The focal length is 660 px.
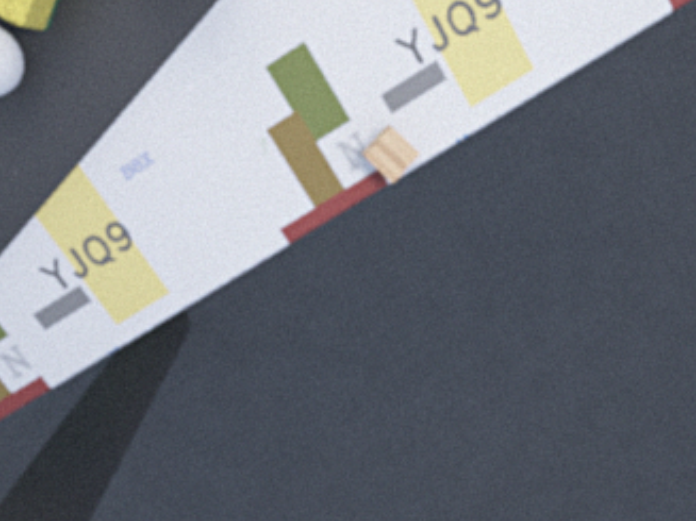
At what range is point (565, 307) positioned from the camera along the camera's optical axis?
1.256 meters

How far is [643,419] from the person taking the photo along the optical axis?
132.4 centimetres

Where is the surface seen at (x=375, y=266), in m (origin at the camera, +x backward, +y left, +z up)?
(-1.219, -0.050, -0.013)

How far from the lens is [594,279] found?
48.97 inches

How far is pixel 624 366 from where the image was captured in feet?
4.240

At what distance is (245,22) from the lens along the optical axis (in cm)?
40.8

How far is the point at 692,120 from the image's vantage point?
117.6 centimetres

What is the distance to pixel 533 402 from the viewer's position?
51.35 inches

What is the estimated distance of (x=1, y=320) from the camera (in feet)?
1.478

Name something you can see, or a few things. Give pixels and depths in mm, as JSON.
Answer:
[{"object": "block", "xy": [390, 154], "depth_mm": 408}]

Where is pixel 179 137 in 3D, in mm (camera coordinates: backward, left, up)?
(-424, 110, 80)
